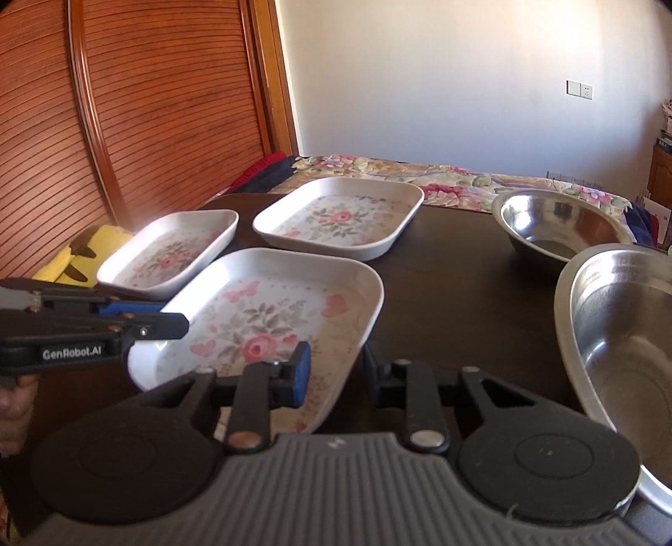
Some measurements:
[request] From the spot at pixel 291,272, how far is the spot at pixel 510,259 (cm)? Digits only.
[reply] 17.3
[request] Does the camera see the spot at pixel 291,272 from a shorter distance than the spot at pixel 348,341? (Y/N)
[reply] N
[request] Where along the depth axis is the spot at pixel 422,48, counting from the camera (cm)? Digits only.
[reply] 144.2
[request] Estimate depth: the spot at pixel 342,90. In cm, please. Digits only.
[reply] 180.4
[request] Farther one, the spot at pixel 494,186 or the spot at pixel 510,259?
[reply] spot at pixel 494,186
